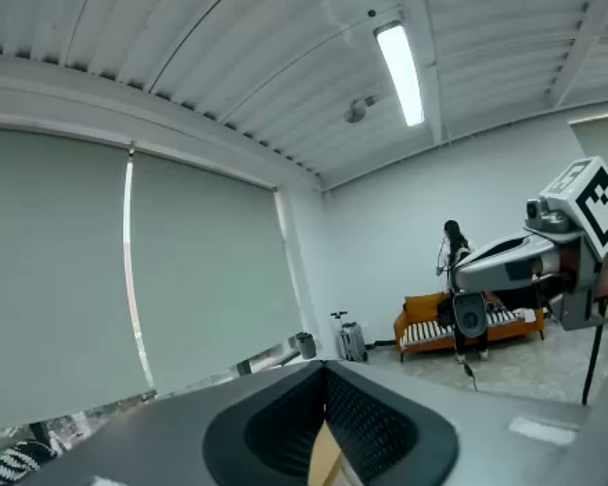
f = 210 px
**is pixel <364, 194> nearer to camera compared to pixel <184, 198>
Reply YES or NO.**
NO

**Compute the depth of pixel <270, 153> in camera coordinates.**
2.53 meters

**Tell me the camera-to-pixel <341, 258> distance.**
3.47 meters

